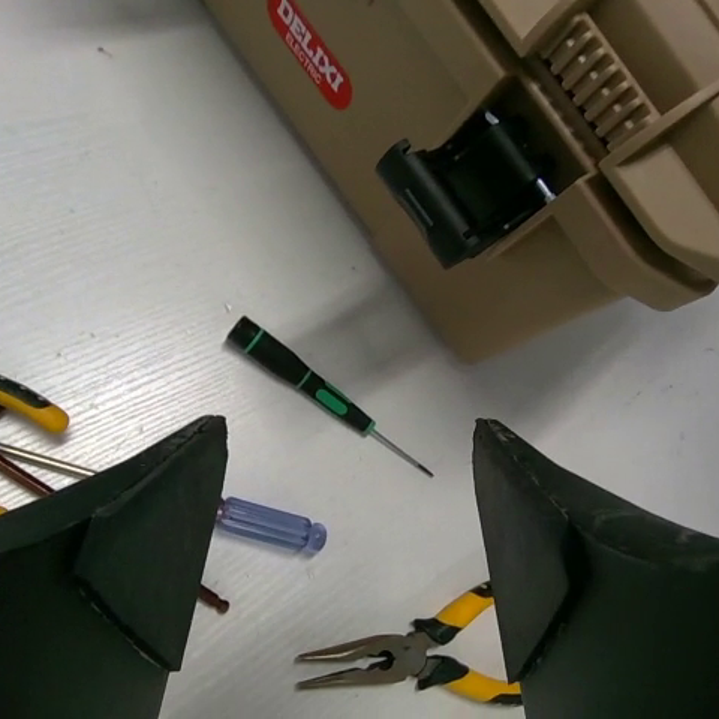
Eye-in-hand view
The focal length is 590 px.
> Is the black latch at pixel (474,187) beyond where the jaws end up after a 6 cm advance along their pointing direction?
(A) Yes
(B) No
(A) Yes
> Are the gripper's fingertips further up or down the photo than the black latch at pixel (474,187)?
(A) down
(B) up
(A) down
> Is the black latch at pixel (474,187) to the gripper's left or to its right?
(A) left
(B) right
(B) right
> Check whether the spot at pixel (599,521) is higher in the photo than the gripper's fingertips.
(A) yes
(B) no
(B) no
